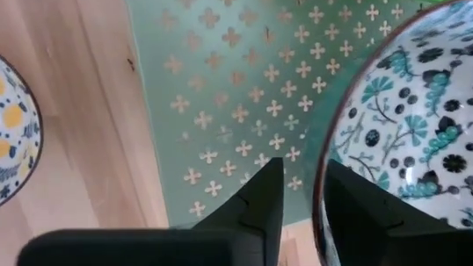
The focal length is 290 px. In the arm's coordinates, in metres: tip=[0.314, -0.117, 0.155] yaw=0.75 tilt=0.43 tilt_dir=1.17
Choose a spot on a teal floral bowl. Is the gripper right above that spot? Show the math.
Teal floral bowl: pixel (441, 118)
Spot straight below the gripper: (273, 149)
Gap right in the picture: about 0.080 m
Gap up in the picture: about 0.014 m
Picture right, in the arm's axes = (cos(yaw), sin(yaw)) = (cos(0.75), sin(0.75)) = (0.732, 0.682)
Picture up, in the arm's axes = (-sin(yaw), cos(yaw)) = (-0.682, 0.732)
Move = gap right * picture right + gap up * picture up = 0.080 * (0.732, 0.682) + 0.014 * (-0.682, 0.732) = (0.049, 0.065) m
Target = tip + move = (0.314, -0.117) + (0.049, 0.065) = (0.363, -0.052) m
Length of the move = sqrt(0.049^2 + 0.065^2) = 0.081 m
Lined up (within 0.02 m)? 0.081 >= 0.02, so no
